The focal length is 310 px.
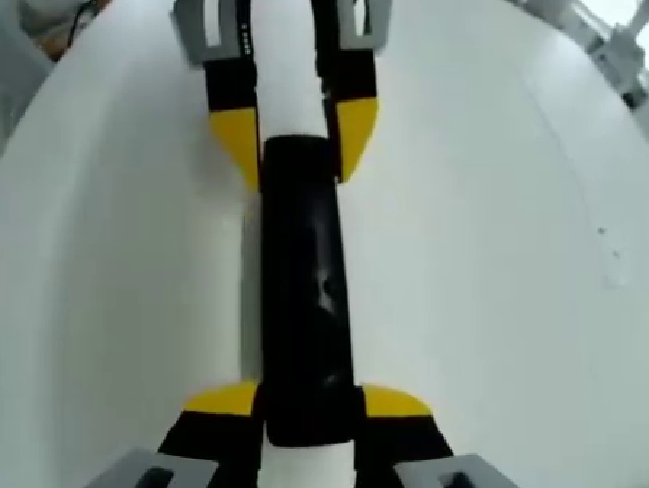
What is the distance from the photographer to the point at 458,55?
0.944 feet

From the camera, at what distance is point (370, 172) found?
0.20m

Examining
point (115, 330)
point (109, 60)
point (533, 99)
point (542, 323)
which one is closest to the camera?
point (115, 330)

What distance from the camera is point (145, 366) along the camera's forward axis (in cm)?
13.0

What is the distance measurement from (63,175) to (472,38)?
494 mm

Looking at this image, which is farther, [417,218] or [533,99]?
[533,99]

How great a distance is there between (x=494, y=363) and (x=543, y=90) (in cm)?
38.3

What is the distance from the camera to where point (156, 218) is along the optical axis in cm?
16.0

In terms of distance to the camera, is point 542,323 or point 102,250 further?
point 542,323

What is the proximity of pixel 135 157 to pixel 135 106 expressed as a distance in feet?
0.18

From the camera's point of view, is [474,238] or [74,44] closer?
[474,238]

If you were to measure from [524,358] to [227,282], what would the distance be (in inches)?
7.66

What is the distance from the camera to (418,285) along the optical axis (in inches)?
6.75

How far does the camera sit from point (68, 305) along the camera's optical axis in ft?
0.43

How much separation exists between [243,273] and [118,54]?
269 mm

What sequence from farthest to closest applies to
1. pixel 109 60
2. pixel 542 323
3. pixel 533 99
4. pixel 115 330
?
1. pixel 533 99
2. pixel 109 60
3. pixel 542 323
4. pixel 115 330

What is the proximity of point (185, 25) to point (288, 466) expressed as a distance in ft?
0.68

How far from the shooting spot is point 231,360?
0.461ft

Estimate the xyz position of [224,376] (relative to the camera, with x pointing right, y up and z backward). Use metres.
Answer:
(-0.049, -0.066, -0.137)

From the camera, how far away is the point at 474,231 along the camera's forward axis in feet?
0.63

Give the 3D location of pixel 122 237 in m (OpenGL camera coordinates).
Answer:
(-0.118, 0.003, -0.152)

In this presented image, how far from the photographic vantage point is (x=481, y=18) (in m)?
0.38

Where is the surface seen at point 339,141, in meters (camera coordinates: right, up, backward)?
(0.007, 0.048, -0.138)
